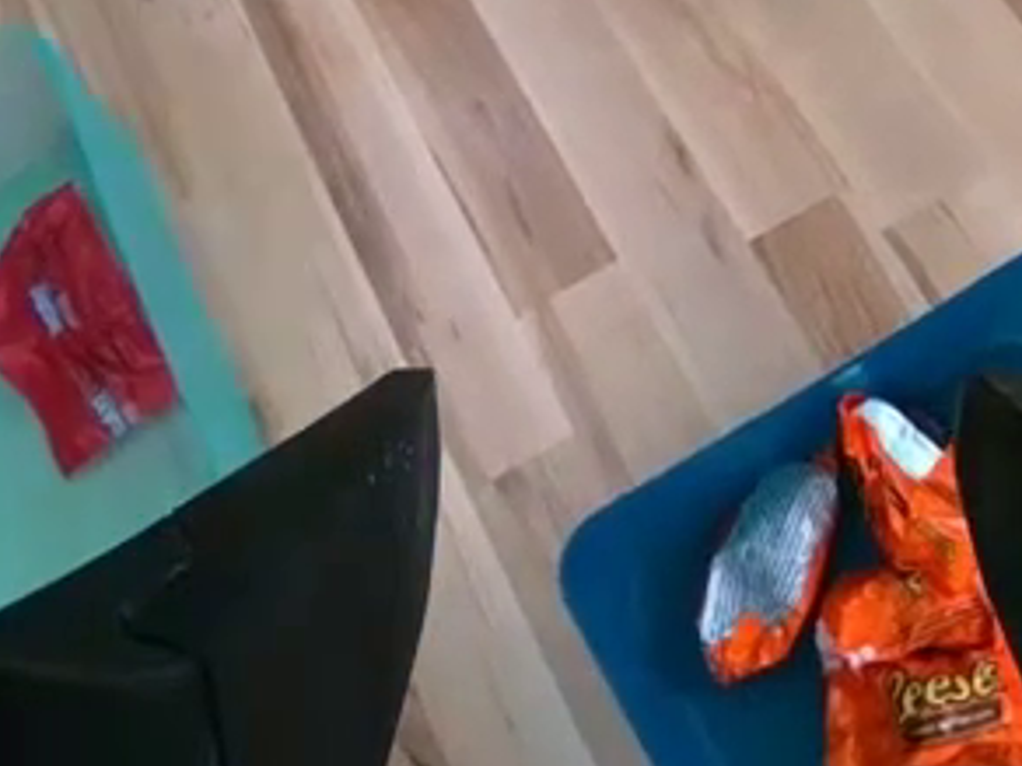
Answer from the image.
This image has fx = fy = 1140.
The red packet at (x=61, y=320) is how far from the camera? (in millimeters) -> ~443 mm
Hey, how wide's the red packet at (x=61, y=320)? (in millimeters) -> ~59 mm
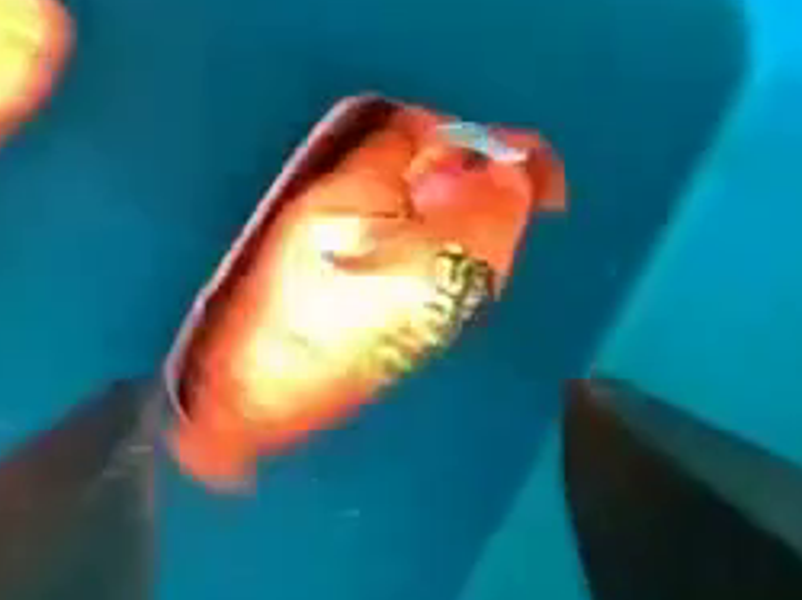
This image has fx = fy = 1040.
The bright orange candy packet at (x=367, y=267) is how far from the camera? (in millimeters) -> ~161 mm
Hey, how wide's the bright orange candy packet at (x=367, y=267)? (in millimeters) -> ~36 mm
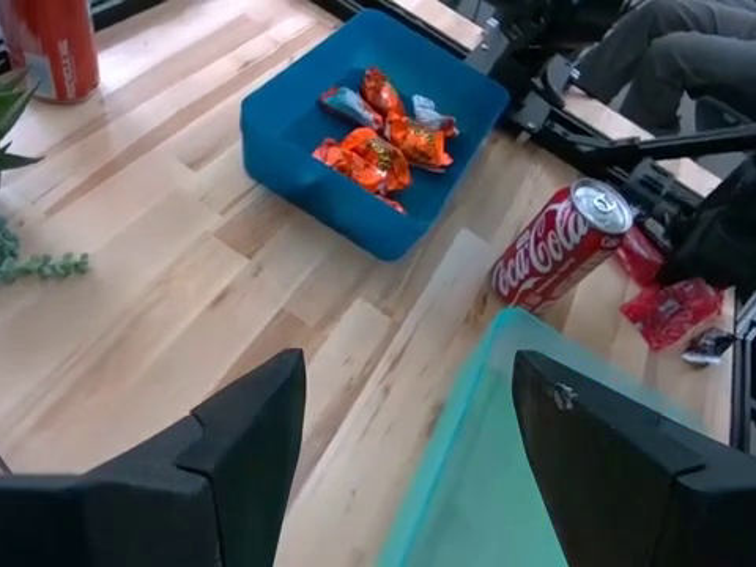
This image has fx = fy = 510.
The blue tray at (x=273, y=115) is how far from the camera? (in millimeters) -> ~476 mm
Hey, how wide's the blue tray at (x=273, y=115)? (in millimeters) -> ~206 mm
